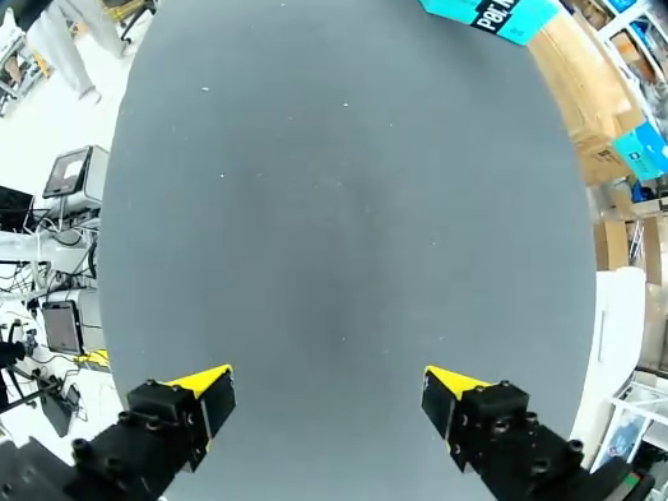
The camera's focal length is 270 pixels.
estimated depth of the spot at pixel column 487, row 287: 25.5cm
the spot at pixel column 134, row 310 or the spot at pixel column 501, row 264 in front: the spot at pixel column 134, row 310
sensor-to-spot at pixel column 488, row 78 distance: 28.4cm
lens-to-spot at pixel column 300, row 482 distance: 21.7cm
